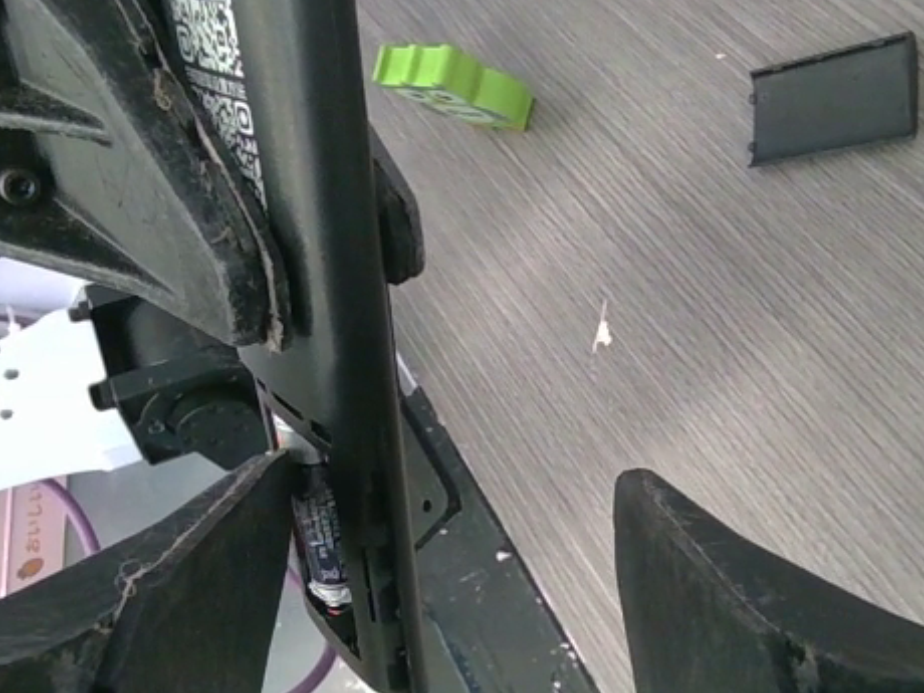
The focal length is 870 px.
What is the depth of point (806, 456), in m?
0.324
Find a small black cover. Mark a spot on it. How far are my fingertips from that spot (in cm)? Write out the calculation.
Where the fingertips would meet: pixel (449, 481), depth ≈ 14.9 cm
Small black cover: pixel (836, 99), depth ≈ 32.5 cm
Forward = object depth - fingertip depth = 32.5 - 14.9 = 17.6 cm
Right of the fingertips ≈ 14.2 cm
Down from the fingertips ≈ -12.3 cm
Straight-line distance = √(forward² + right² + down²) = √(17.6² + 14.2² + (-12.3)²) = 25.7 cm
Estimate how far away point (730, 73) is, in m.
0.361
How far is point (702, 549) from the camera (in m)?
0.101
